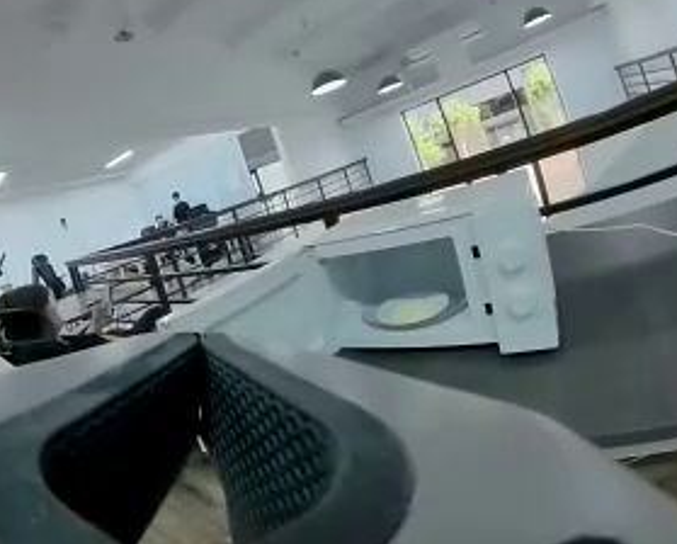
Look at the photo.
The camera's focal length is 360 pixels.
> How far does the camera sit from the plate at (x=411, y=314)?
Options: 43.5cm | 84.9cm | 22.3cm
84.9cm
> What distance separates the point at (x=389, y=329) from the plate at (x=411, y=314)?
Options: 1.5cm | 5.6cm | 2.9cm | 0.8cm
5.6cm
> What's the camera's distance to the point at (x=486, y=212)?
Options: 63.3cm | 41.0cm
63.3cm
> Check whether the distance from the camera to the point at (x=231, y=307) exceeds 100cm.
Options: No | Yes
No
